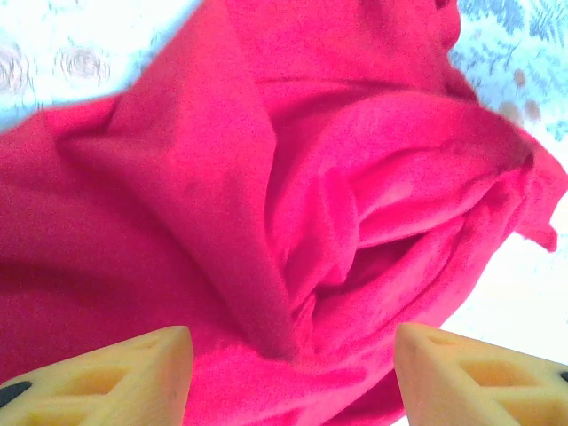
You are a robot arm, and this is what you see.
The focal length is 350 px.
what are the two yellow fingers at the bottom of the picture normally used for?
they're used for gripping and picking things up.

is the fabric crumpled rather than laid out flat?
yes, it's bunched up with lots of folds.

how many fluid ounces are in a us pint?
16 fluid ounces

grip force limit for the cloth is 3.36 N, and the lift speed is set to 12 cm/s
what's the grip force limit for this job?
the grip force limit is 3.36 N.

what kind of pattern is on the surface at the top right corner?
bluish leafy, floral print

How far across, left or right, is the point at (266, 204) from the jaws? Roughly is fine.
left by 0.01 metres

